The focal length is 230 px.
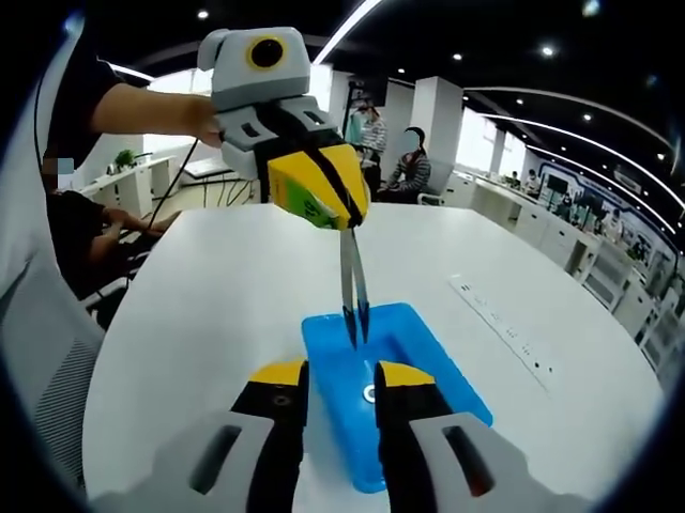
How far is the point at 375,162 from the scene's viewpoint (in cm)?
225.3

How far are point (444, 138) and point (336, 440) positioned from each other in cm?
454.9

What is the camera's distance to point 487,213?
271.4 centimetres

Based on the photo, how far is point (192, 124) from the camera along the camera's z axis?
161 mm

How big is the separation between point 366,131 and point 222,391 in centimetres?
205.0

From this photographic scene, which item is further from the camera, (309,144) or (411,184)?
(411,184)

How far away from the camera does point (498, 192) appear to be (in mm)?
2341

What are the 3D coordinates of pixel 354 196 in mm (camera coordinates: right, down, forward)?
(5, -30, 102)

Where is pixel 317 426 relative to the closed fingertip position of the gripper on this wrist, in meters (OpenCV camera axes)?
(-0.027, 0.085, 0.034)

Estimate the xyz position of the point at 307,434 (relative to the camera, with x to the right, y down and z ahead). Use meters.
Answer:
(-0.031, 0.151, 0.152)

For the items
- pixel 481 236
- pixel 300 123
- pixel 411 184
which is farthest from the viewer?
pixel 411 184

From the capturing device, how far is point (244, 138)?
0.108 meters

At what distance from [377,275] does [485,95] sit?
5.067m

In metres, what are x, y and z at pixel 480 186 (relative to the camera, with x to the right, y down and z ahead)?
(1.809, -0.995, 2.490)

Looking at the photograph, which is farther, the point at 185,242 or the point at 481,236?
the point at 481,236

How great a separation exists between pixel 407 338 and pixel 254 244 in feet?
1.096

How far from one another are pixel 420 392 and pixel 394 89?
5.194 meters

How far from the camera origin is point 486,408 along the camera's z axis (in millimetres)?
128

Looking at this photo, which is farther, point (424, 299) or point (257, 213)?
point (257, 213)

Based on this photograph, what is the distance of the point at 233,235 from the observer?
0.447 m

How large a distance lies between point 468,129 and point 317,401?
19.055 feet

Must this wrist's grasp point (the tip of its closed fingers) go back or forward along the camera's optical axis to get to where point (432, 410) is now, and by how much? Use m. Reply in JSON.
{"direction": "back", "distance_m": 0.062}

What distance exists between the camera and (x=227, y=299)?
0.931 feet

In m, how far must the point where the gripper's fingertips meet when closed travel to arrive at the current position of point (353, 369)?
0.106

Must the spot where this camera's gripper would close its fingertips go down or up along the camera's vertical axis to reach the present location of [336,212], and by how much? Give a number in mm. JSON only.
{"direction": "up", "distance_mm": 83}

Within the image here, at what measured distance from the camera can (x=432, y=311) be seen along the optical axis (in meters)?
0.313

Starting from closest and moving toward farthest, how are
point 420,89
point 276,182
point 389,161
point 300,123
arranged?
point 276,182 → point 300,123 → point 420,89 → point 389,161
